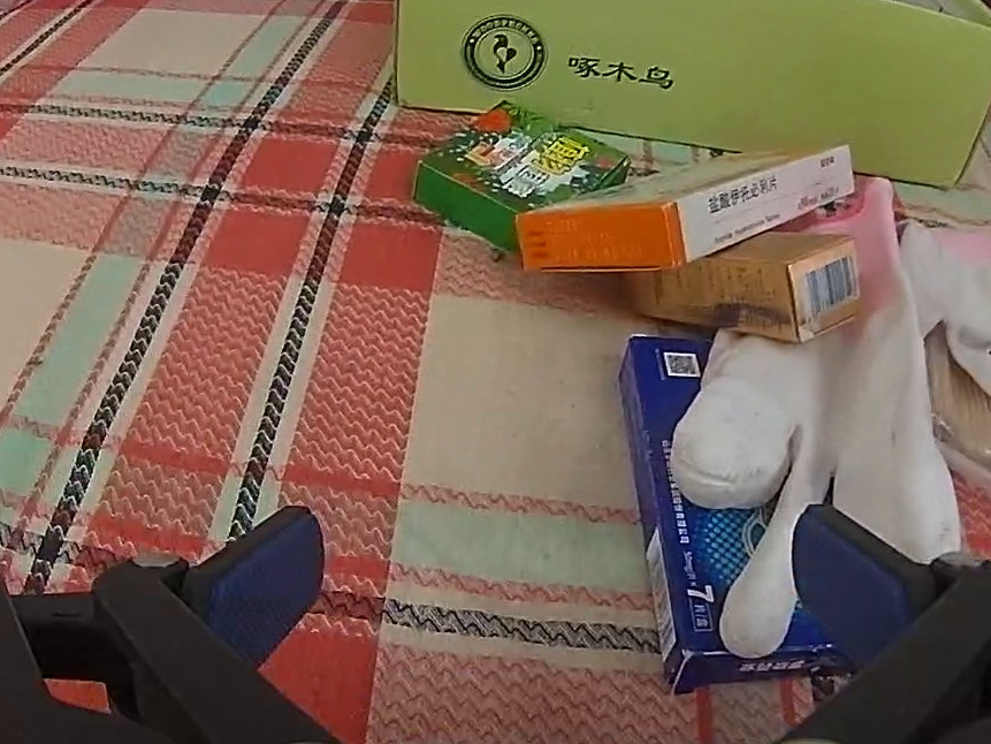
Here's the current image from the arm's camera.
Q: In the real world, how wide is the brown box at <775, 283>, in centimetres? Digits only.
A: 2.6
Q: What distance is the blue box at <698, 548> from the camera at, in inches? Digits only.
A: 8.1
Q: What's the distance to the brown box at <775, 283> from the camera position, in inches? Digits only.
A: 9.2
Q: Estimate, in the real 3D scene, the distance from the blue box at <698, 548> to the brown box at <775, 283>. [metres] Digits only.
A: 0.076
